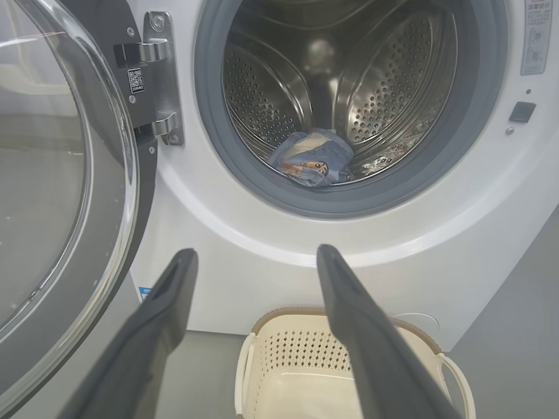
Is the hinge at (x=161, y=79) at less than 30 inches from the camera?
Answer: yes
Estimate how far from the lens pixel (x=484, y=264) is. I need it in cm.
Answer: 43.5 centimetres
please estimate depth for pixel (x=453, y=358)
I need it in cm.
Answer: 56.1 centimetres
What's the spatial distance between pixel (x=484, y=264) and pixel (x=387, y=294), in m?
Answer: 0.138 metres
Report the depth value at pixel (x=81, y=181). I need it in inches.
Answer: 9.3 inches
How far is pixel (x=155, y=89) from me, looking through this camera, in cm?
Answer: 30.5 centimetres
